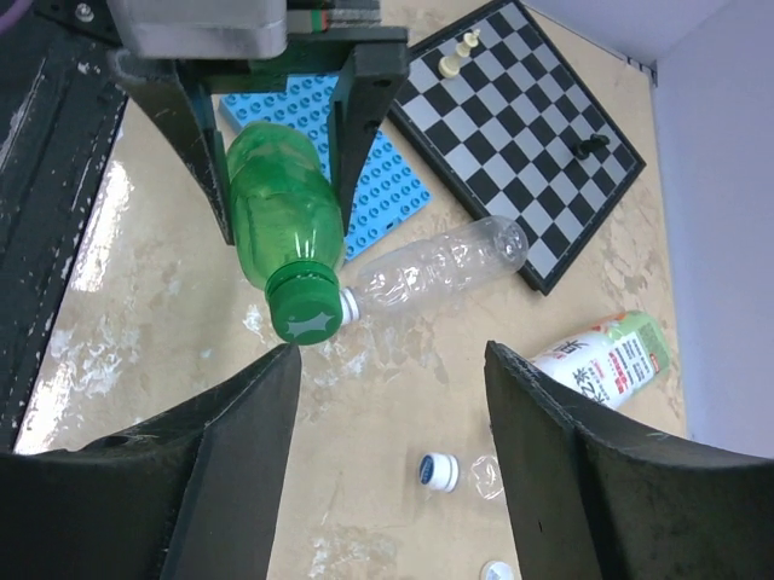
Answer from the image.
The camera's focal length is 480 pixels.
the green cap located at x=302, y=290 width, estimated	2.8 cm
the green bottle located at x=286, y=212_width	5.2 cm
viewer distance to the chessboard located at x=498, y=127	57.1 cm
